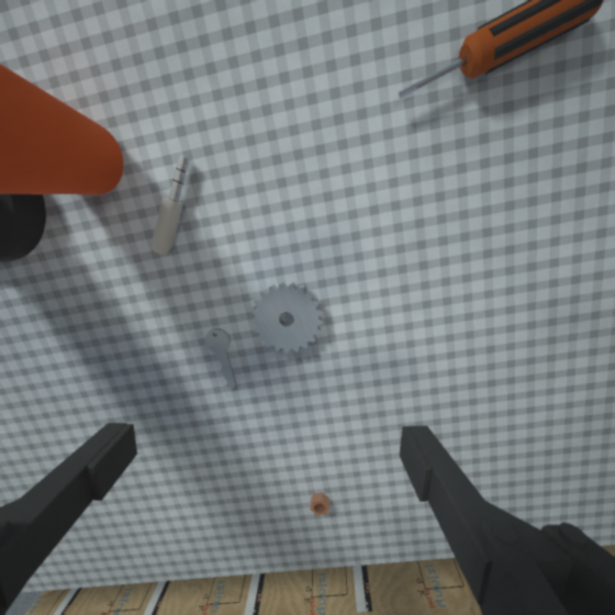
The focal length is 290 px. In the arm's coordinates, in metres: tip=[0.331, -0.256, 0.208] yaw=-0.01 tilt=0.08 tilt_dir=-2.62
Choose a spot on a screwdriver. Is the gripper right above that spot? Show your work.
Screwdriver: at (514, 36)
Going straight down, the gripper lands at: (297, 327)
Gap right in the image ~ 0.113 m
Gap up in the image ~ 0.171 m
Image right, in the arm's axes = (cos(yaw), sin(yaw)) = (cos(-0.01), sin(-0.01)) = (1.000, -0.010)
Image up, in the arm's axes = (-sin(yaw), cos(yaw)) = (0.010, 1.000)
Move = gap right * image right + gap up * image up = 0.113 * (1.000, -0.010) + 0.171 * (0.010, 1.000) = (0.115, 0.170) m
New position = tip + move = (0.331, -0.256) + (0.115, 0.170) = (0.446, -0.086) m
Distance to move = sqrt(0.115**2 + 0.170**2) = 0.205 m
Lined up (within 0.02 m)? 0.205 >= 0.02, so no
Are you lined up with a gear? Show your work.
Gear: at (280, 328)
Going straight down, the gripper lands at: (297, 327)
Gap right in the image ~ -0.013 m
Gap up in the image ~ -0.002 m
Image right, in the arm's axes = (cos(yaw), sin(yaw)) = (cos(-0.01), sin(-0.01)) = (1.000, -0.010)
Image up, in the arm's axes = (-sin(yaw), cos(yaw)) = (0.010, 1.000)
Move = gap right * image right + gap up * image up = -0.013 * (1.000, -0.010) + (-0.002) * (0.010, 1.000) = (-0.013, -0.002) m
New position = tip + move = (0.331, -0.256) + (-0.013, -0.002) = (0.318, -0.258) m
Distance to move = sqrt((-0.013)**2 + (-0.002)**2) = 0.013 m
Lined up (within 0.02 m)? 0.013 < 0.02, so yes
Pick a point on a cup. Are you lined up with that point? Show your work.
Cup: at (52, 144)
Going straight down, the gripper lands at: (297, 327)
Gap right in the image ~ -0.118 m
Gap up in the image ~ 0.108 m
Image right, in the arm's axes = (cos(yaw), sin(yaw)) = (cos(-0.01), sin(-0.01)) = (1.000, -0.010)
Image up, in the arm's axes = (-sin(yaw), cos(yaw)) = (0.010, 1.000)
Move = gap right * image right + gap up * image up = -0.118 * (1.000, -0.010) + 0.108 * (0.010, 1.000) = (-0.117, 0.109) m
New position = tip + move = (0.331, -0.256) + (-0.117, 0.109) = (0.214, -0.147) m
Distance to move = sqrt((-0.117)**2 + 0.109**2) = 0.160 m
Lined up (within 0.02 m)? 0.160 >= 0.02, so no
